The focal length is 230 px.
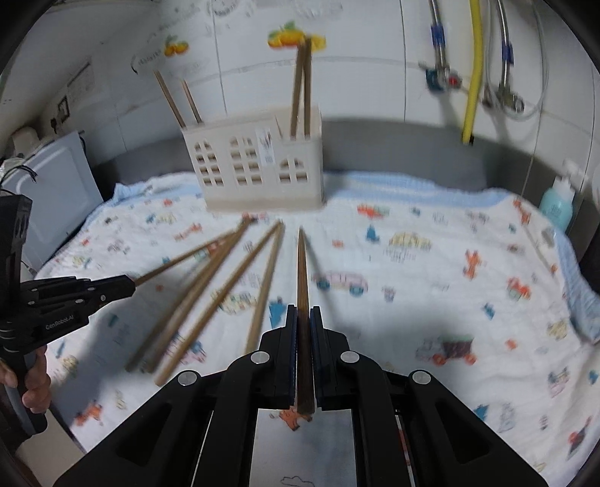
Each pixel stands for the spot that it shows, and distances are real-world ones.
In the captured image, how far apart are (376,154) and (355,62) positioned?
0.173 m

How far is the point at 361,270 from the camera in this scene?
0.235m

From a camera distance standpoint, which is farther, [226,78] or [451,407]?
[226,78]

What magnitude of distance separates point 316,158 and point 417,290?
19.7cm

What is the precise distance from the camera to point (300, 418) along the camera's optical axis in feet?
0.426

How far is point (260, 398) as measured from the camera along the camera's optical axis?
5.9cm

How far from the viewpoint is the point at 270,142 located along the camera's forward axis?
270 millimetres

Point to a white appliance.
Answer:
(54, 201)

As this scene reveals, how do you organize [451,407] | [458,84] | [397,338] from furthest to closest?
[458,84] > [397,338] > [451,407]

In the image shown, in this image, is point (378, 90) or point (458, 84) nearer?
point (458, 84)

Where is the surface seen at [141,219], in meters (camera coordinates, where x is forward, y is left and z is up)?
(0.374, 0.305, 0.049)

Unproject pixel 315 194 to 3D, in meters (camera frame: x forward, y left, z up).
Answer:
(0.319, -0.022, 0.068)

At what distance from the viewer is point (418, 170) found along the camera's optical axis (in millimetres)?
372

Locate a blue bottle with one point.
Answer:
[557,205]

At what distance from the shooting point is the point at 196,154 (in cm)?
29.8

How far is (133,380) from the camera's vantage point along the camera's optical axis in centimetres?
14.7

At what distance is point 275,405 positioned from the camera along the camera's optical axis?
0.059 metres

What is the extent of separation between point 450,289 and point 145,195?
610mm

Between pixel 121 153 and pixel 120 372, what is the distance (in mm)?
589
